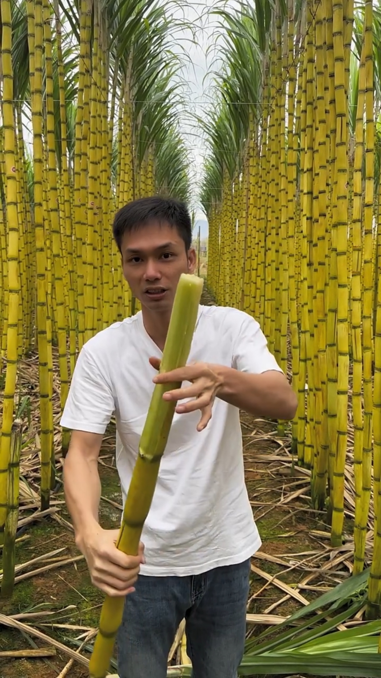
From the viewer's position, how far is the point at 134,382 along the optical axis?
90 centimetres

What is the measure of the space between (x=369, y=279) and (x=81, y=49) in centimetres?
166

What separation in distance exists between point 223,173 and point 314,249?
581 centimetres

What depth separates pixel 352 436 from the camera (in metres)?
2.83

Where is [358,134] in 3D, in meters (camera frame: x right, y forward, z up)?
(0.53, 1.56, 0.64)

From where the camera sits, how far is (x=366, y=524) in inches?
64.2

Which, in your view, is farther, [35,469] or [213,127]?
[213,127]

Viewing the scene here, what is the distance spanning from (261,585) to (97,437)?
1.15m

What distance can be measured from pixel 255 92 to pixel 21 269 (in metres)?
2.20

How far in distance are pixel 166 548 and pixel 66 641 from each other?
82cm

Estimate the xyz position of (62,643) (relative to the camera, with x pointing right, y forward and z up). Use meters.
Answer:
(-0.37, 1.44, -0.88)

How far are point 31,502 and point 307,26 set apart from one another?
2359mm

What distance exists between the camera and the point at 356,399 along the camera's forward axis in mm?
1579

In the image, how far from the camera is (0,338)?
12.4 feet

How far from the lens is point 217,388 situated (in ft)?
2.04

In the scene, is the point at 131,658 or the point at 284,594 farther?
the point at 284,594

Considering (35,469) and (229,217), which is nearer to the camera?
(35,469)

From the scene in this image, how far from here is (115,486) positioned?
2.38 meters

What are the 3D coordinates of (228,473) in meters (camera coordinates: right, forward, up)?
(0.07, 0.95, -0.26)

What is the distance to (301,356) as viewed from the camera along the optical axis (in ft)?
7.69

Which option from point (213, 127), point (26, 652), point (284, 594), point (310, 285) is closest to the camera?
point (26, 652)

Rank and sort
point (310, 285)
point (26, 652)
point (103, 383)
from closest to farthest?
point (103, 383), point (26, 652), point (310, 285)

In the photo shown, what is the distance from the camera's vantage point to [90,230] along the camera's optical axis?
250 centimetres
